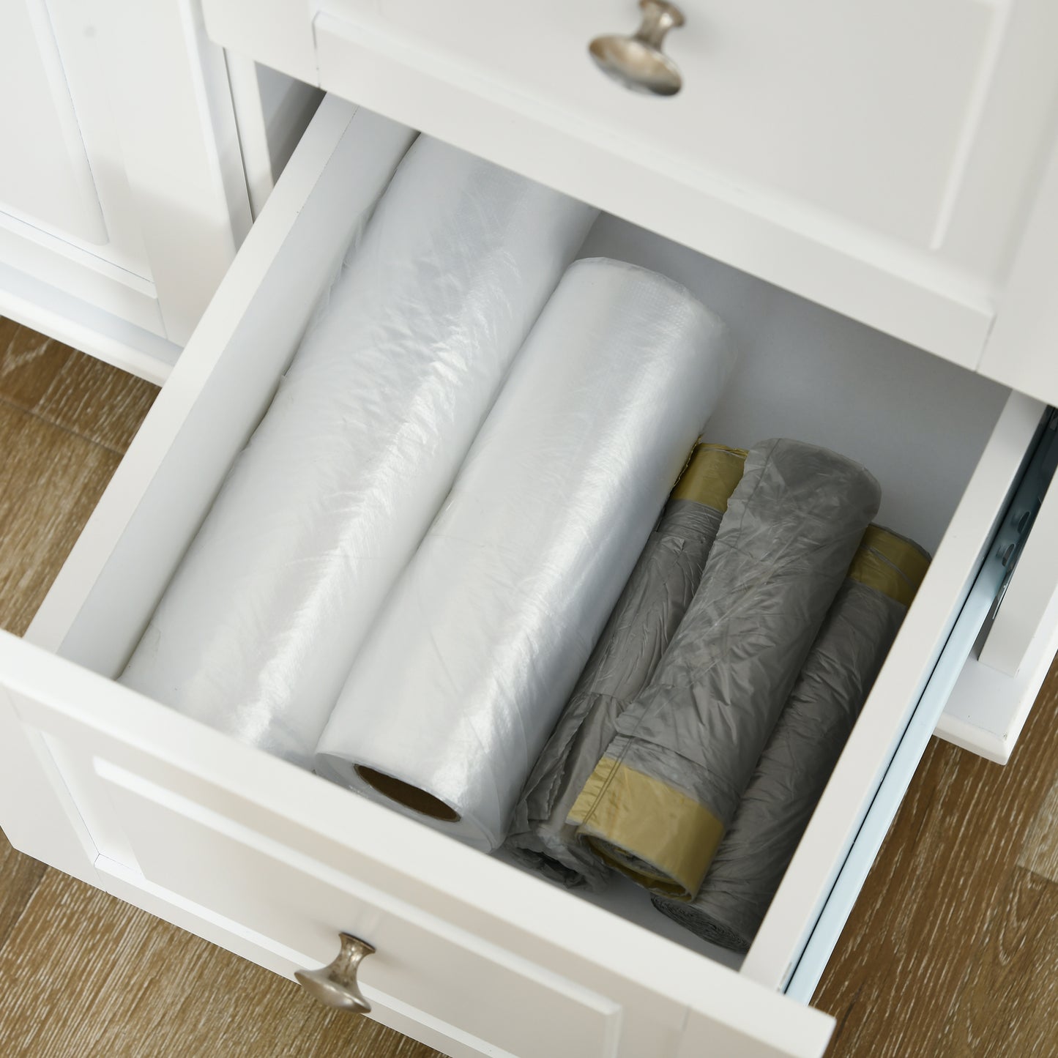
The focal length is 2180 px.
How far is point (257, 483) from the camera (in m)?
0.842
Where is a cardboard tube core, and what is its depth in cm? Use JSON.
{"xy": [408, 794], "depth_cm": 83.5}
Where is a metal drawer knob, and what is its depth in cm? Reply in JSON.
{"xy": [340, 977], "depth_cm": 79.2}
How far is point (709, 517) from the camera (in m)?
0.862
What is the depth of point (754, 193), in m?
0.712
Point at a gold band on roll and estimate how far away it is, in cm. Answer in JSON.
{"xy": [646, 829], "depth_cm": 78.3}
